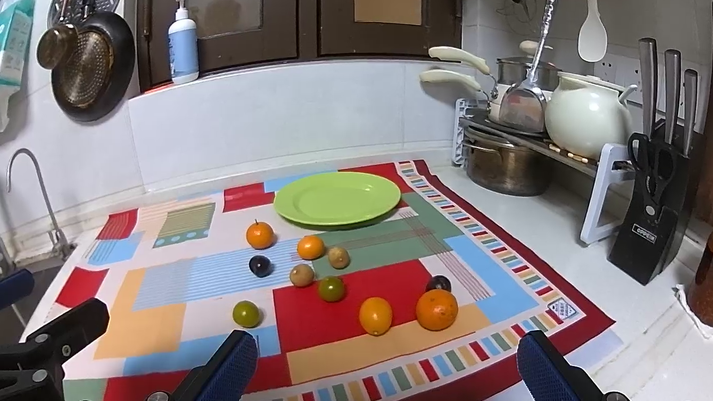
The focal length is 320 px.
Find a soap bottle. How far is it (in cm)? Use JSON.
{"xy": [183, 61], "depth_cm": 44.0}
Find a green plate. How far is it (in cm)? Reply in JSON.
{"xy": [329, 198], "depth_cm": 55.4}
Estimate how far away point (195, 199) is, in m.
0.548
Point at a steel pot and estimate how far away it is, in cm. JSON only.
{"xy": [500, 166], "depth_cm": 57.7}
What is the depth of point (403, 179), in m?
0.644
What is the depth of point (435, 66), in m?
0.621
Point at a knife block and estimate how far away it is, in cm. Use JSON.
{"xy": [646, 242], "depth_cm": 33.6}
